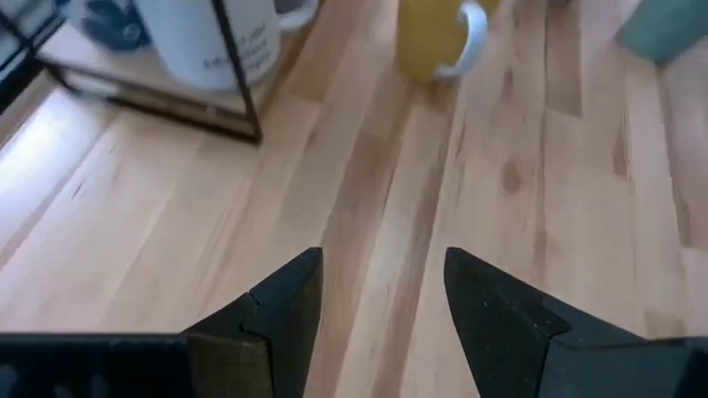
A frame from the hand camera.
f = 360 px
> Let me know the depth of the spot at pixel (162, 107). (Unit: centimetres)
34.2 cm
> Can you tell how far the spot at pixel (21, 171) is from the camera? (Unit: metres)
0.303 m
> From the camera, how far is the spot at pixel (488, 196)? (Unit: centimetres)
32.7 cm
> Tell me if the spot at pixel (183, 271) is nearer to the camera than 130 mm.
nope
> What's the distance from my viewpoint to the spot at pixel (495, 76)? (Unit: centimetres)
39.4 cm
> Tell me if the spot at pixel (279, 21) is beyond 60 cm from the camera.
nope
